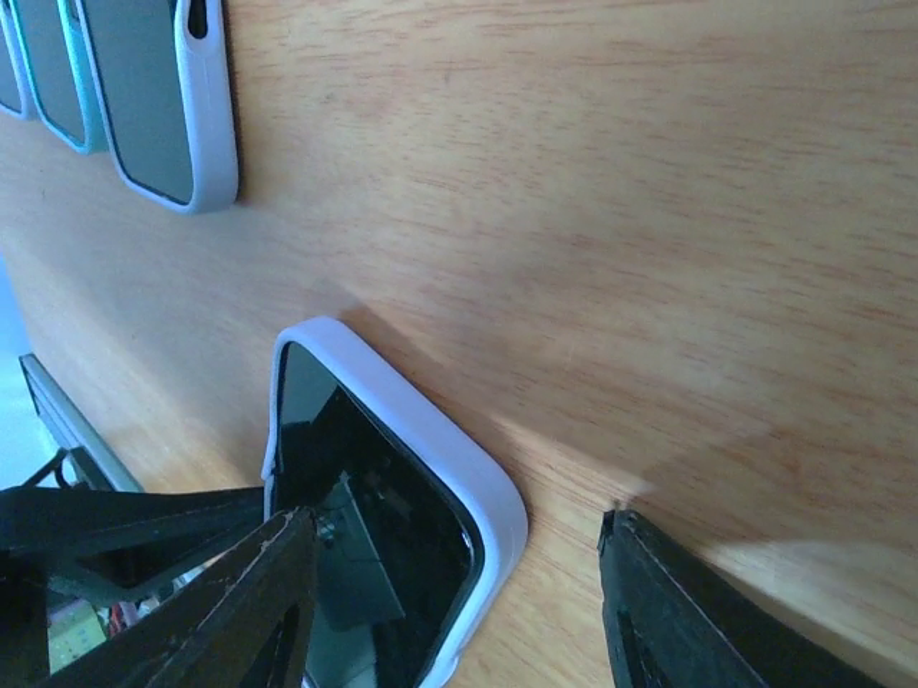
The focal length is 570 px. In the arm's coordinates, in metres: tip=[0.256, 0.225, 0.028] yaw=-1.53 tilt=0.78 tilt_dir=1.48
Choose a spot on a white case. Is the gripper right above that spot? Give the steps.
White case: pixel (432, 436)
Going straight down, the gripper lands at: (497, 513)
Offset right in the image ≈ -0.019 m
Offset up in the image ≈ 0.008 m
Image right, in the arm's axes = (cos(yaw), sin(yaw)) = (cos(-1.53), sin(-1.53)) = (0.041, -0.999)
Image up, in the arm's axes = (-sin(yaw), cos(yaw)) = (0.999, 0.041)
Move = offset right · image right + offset up · image up = -0.019 · (0.041, -0.999) + 0.008 · (0.999, 0.041) = (0.007, 0.019) m
Goal = tip + move = (0.256, 0.225) + (0.007, 0.019) = (0.263, 0.244) m
Distance to move = √(0.007² + 0.019²) = 0.02025 m
Lined up (within 0.02 m)? 0.02025 ≥ 0.02, so no
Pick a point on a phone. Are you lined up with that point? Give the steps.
Phone: pixel (158, 50)
Going straight down, the gripper lands at: (497, 513)
Offset right in the image ≈ -0.110 m
Offset up in the image ≈ 0.084 m
Image right, in the arm's axes = (cos(yaw), sin(yaw)) = (cos(-1.53), sin(-1.53)) = (0.041, -0.999)
Image up, in the arm's axes = (-sin(yaw), cos(yaw)) = (0.999, 0.041)
Move = offset right · image right + offset up · image up = -0.110 · (0.041, -0.999) + 0.084 · (0.999, 0.041) = (0.079, 0.113) m
Goal = tip + move = (0.256, 0.225) + (0.079, 0.113) = (0.335, 0.338) m
Distance to move = √(0.079² + 0.113²) = 0.138 m
Lined up (within 0.02 m)? 0.138 ≥ 0.02, so no
